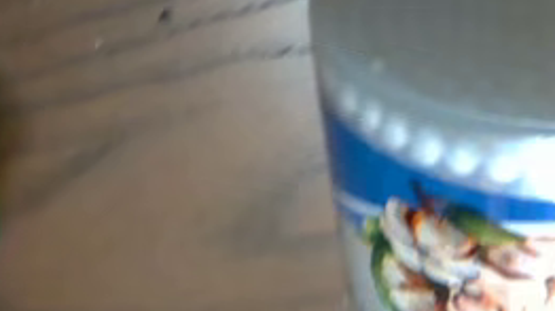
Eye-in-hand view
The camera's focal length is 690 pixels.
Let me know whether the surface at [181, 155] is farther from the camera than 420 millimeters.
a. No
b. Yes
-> a. No
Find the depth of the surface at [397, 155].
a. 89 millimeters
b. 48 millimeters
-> a. 89 millimeters
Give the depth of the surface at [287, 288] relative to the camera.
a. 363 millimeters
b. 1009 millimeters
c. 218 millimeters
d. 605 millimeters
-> c. 218 millimeters
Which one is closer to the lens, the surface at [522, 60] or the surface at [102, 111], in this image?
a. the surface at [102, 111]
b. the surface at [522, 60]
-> b. the surface at [522, 60]
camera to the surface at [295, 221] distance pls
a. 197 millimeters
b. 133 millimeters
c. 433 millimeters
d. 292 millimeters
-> a. 197 millimeters
